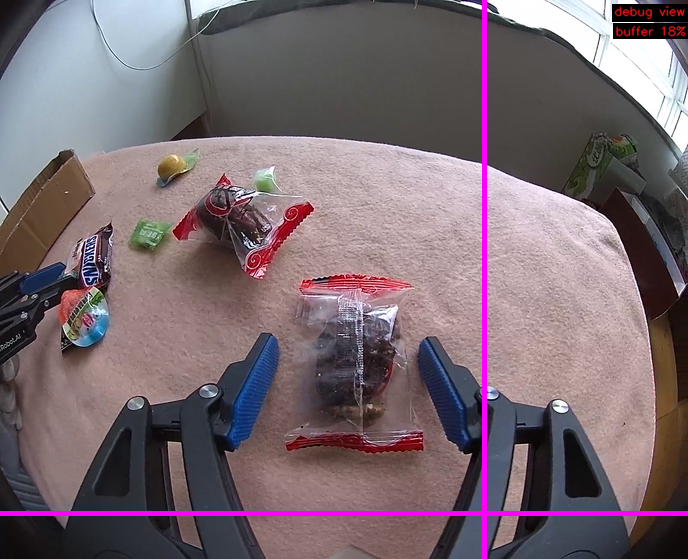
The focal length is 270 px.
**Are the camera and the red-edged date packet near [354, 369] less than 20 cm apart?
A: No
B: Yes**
B

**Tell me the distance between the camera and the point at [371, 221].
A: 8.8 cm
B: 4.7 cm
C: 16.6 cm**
C

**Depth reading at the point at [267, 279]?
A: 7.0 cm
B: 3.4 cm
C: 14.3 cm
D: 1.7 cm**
C

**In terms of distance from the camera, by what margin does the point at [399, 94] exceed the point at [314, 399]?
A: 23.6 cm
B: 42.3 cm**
B

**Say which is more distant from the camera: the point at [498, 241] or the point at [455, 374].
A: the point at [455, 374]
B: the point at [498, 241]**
B

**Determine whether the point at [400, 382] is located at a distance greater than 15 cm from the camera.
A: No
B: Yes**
A

